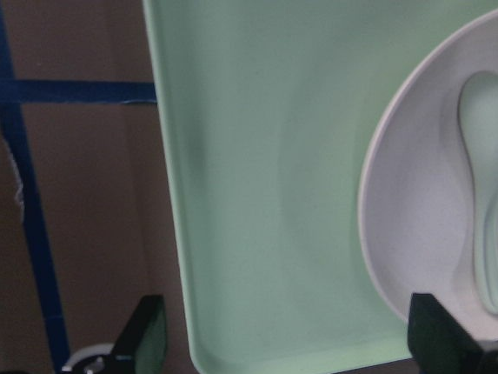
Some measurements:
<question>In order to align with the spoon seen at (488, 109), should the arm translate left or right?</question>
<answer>Right.</answer>
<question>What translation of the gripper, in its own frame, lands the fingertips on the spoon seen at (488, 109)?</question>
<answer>Right: 11.2 centimeters, up: 7.8 centimeters, forward: 8.0 centimeters.</answer>
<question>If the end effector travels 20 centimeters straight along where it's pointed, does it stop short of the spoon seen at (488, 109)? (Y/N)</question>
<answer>N.</answer>
